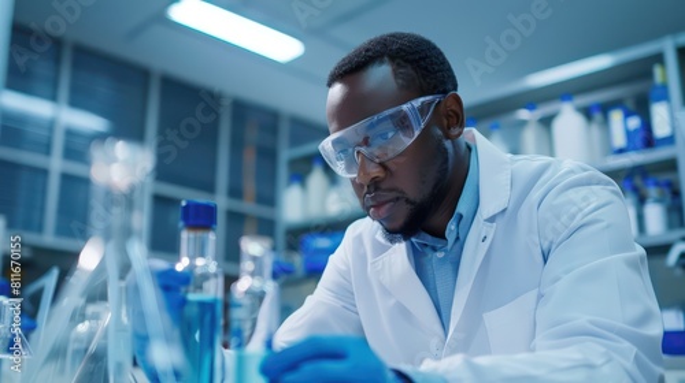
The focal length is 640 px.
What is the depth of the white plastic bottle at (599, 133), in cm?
256.4
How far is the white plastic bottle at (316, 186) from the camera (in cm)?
332.3
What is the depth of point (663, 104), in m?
2.348
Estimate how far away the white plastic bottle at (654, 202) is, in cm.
231.8
